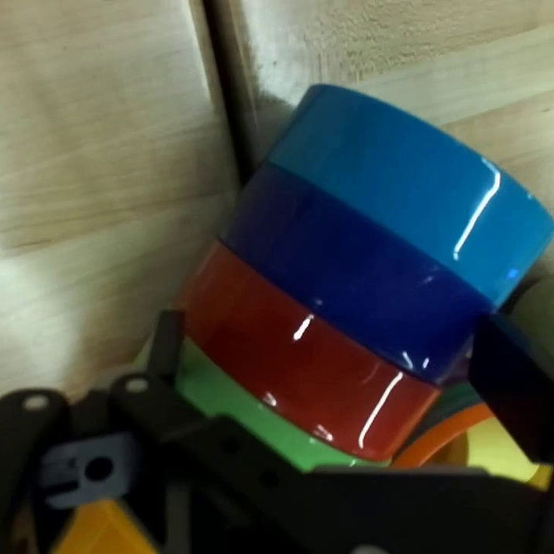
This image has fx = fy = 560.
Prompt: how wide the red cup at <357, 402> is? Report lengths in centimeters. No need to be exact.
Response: approx. 3 cm

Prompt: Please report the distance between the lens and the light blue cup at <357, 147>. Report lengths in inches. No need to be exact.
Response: approx. 6 in

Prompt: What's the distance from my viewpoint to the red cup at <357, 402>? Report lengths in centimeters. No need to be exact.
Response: approx. 15 cm

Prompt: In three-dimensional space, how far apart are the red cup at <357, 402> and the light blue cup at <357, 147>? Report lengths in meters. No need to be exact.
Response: approx. 0.07 m

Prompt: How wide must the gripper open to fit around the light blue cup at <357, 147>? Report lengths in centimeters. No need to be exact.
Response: approx. 3 cm

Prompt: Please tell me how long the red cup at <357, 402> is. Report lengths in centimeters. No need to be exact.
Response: approx. 8 cm

